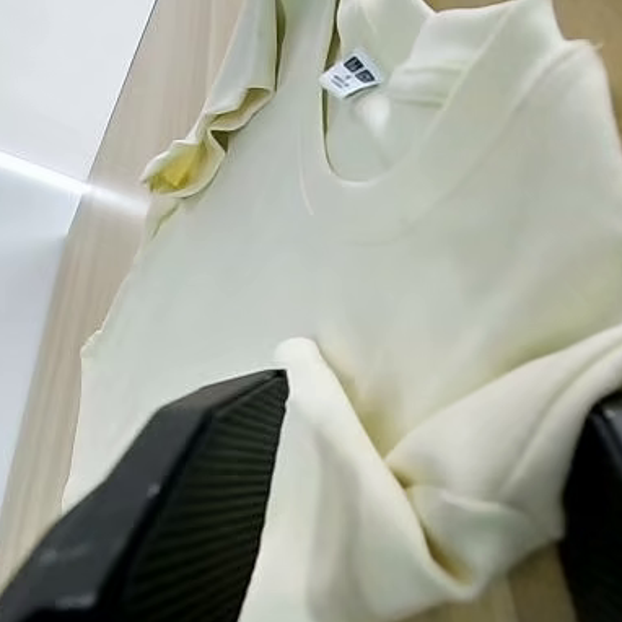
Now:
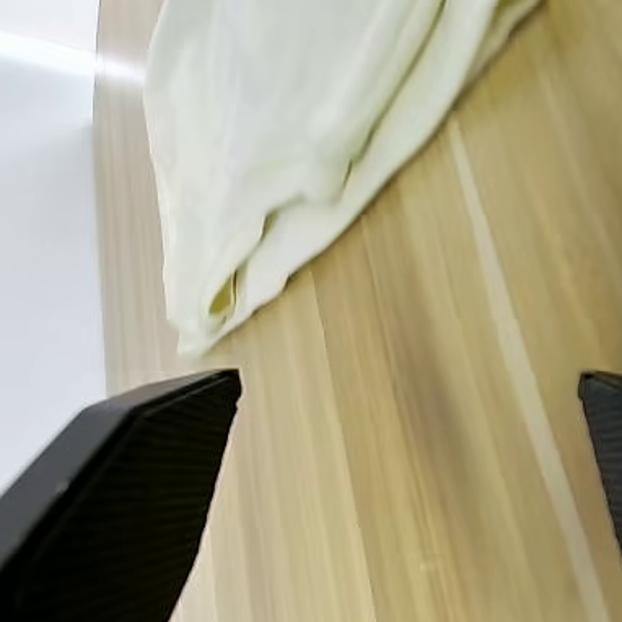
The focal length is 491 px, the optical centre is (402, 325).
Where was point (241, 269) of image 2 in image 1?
hidden
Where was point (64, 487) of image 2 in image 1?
on the gripper
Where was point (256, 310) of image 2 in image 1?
hidden
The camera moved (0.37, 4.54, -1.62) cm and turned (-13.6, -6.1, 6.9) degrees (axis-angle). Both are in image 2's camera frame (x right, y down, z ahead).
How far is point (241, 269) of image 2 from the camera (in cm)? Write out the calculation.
Same point in image 1: hidden, so can't triangulate
Estimated depth: about 24.7 cm
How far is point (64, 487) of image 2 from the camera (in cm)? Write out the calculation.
Same point in image 1: it moves with the camera, so can't triangulate
Estimated depth: about 5.5 cm
